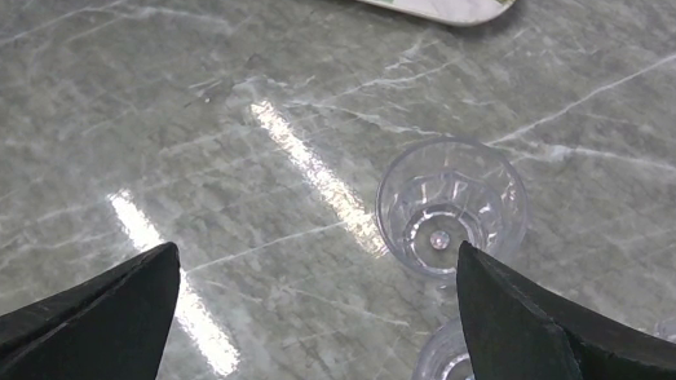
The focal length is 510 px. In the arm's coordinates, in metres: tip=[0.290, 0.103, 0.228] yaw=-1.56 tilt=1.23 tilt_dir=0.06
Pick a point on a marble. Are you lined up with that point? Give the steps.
Marble: at (114, 100)
Going straight down, the gripper lands at: (371, 329)
Offset right in the picture ≈ -0.223 m
Offset up in the picture ≈ 0.198 m
Picture right, in the arm's axes = (cos(yaw), sin(yaw)) = (cos(-1.56), sin(-1.56)) = (0.011, -1.000)
Picture up, in the arm's axes = (-sin(yaw), cos(yaw)) = (1.000, 0.011)
Move = offset right × picture right + offset up × picture up = -0.223 × (0.011, -1.000) + 0.198 × (1.000, 0.011) = (0.196, 0.225) m
Target = tip + move = (0.290, 0.103) + (0.196, 0.225) = (0.486, 0.328) m
Length of the move = √(0.196² + 0.225²) = 0.298 m
Lined up (within 0.02 m)? 0.298 ≥ 0.02, so no
